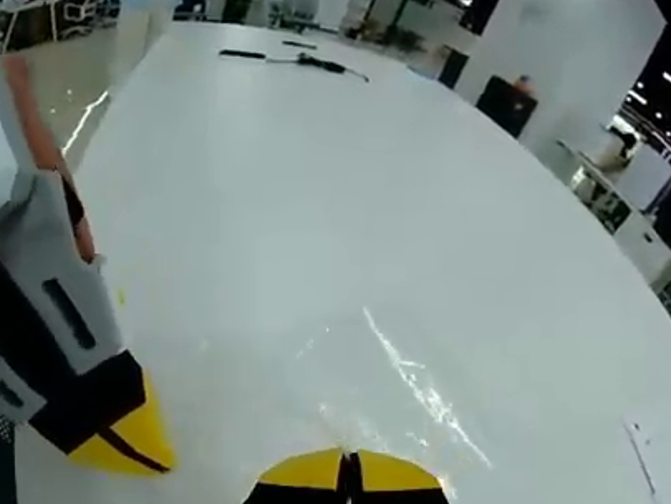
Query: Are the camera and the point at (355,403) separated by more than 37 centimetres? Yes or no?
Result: no
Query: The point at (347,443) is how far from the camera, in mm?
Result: 206 millimetres
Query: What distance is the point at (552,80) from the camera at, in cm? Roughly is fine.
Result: 188 centimetres
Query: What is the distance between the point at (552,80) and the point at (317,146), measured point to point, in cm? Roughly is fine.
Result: 231 centimetres
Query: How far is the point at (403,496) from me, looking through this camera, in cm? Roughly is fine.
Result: 7 centimetres
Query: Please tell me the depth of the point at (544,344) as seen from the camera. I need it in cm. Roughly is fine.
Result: 34 centimetres
